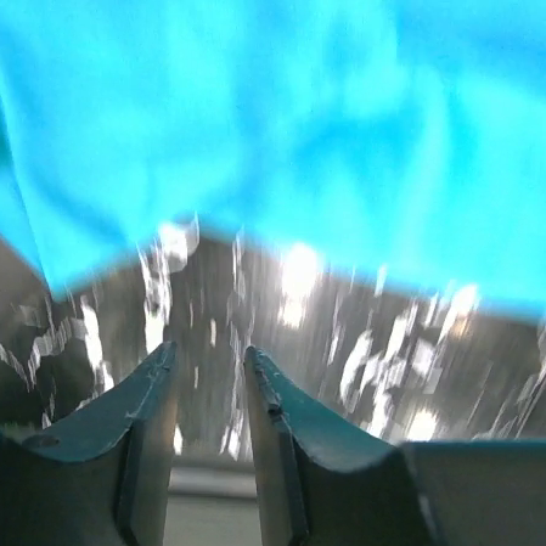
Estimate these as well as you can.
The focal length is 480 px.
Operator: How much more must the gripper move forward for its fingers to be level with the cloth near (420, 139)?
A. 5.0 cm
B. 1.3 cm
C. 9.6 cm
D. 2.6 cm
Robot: C
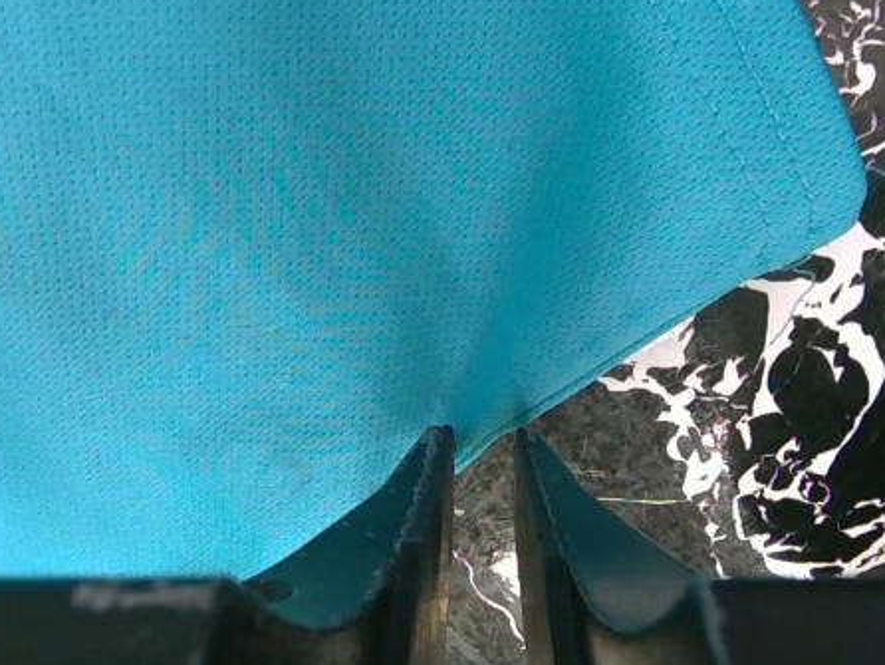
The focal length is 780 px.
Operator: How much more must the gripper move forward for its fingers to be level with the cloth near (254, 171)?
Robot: 2.2 cm.
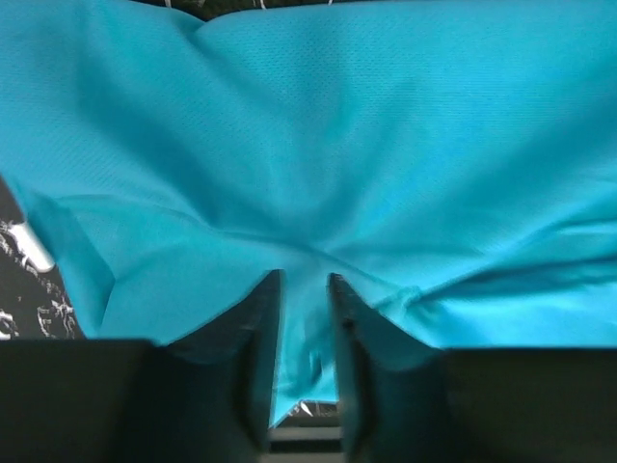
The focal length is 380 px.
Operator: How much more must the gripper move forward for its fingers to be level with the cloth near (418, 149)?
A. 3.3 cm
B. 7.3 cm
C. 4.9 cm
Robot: C
